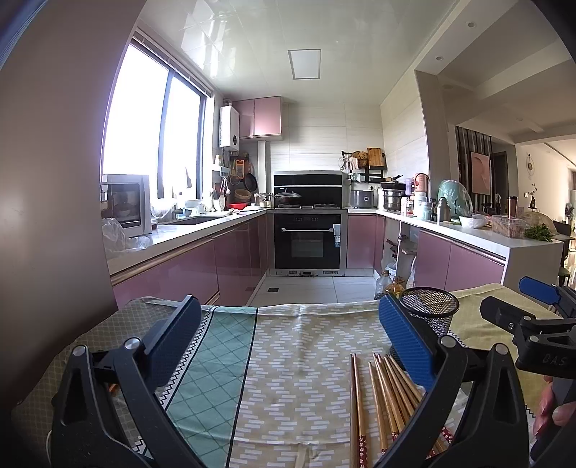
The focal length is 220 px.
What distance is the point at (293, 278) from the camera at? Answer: 8.4 ft.
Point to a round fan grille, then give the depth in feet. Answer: No round fan grille in this image.
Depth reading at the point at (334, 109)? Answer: 9.0 ft.
